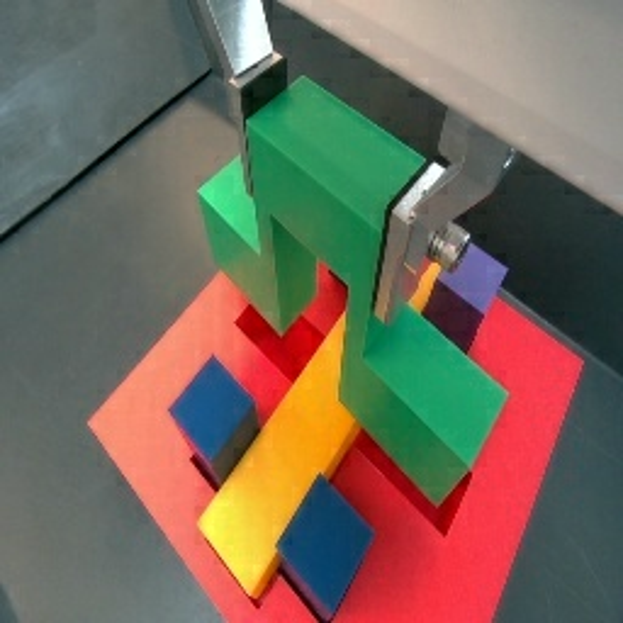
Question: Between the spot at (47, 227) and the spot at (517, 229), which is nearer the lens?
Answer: The spot at (517, 229).

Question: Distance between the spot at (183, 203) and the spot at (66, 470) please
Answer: 20.8 cm.

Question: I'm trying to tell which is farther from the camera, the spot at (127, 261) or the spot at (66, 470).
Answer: The spot at (127, 261).

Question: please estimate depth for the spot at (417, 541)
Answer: 20.6 cm.

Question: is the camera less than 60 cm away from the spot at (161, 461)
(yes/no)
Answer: Yes.

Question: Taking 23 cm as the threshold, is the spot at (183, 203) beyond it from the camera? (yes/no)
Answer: Yes.

